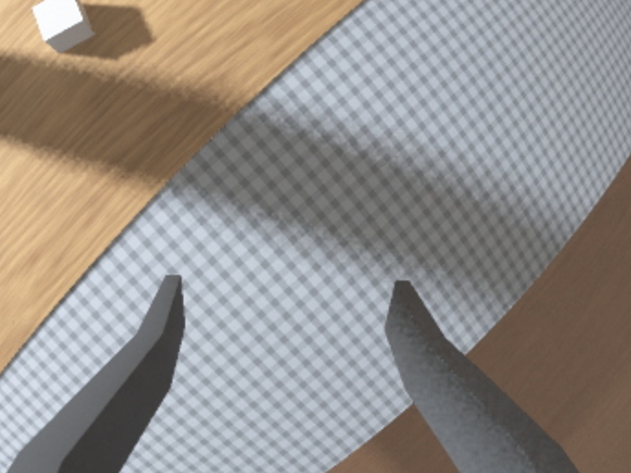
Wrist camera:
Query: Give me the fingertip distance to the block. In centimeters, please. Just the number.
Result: 18.0
